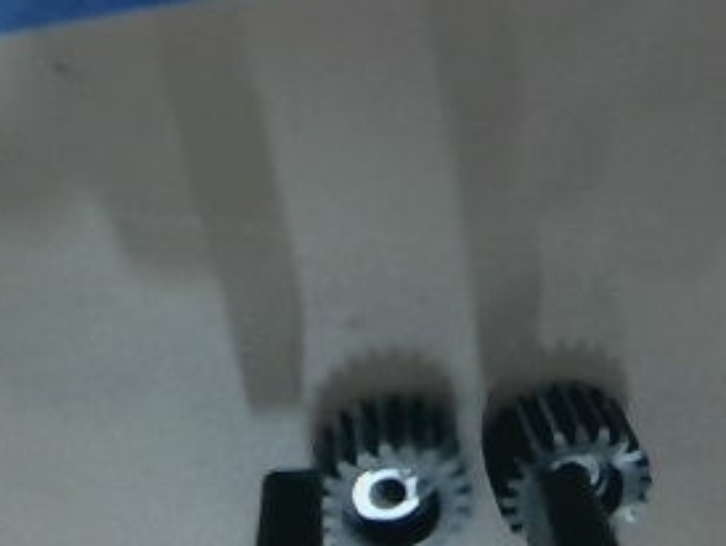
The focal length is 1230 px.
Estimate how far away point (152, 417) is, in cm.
16.8
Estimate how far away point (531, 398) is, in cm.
17.4
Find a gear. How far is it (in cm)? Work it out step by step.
Position in the image: (563, 425)
Endpoints: (484, 463), (637, 445)
Apparent size = √((637 - 484)² + (463 - 445)²) = 154 px
Physical size ≈ 2.2 cm
Depth = focal length · physical size / apparent size = 1230 · 2.2 / 154 = 17.6 cm
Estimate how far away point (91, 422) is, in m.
0.167
